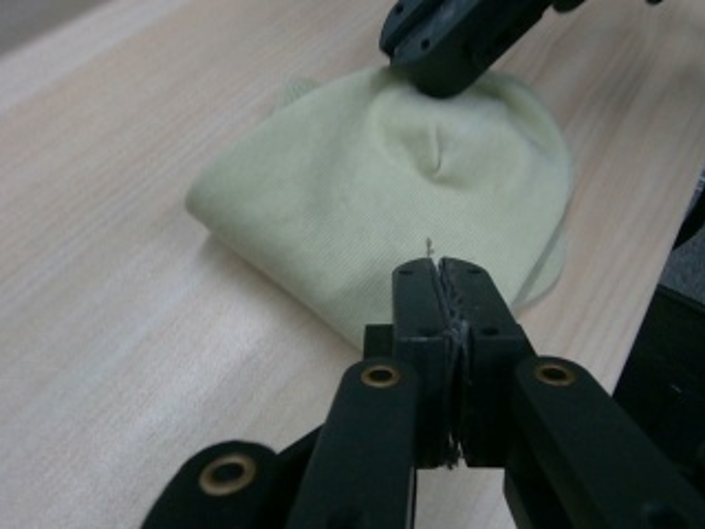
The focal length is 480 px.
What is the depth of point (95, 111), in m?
0.147
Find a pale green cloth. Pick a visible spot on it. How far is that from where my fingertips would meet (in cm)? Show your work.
Where the fingertips would meet: pixel (439, 296), depth ≈ 11.4 cm
Pale green cloth: pixel (380, 170), depth ≈ 13.3 cm
Ahead = object depth - fingertip depth = 13.3 - 11.4 = 1.9 cm
Right of the fingertips ≈ -1.5 cm
Down from the fingertips ≈ -3.4 cm
Total distance = √(ahead² + right² + down²) = √(1.9² + (-1.5)² + (-3.4)²) = 4.2 cm
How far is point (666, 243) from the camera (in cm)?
16.7
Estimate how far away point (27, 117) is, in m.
0.141
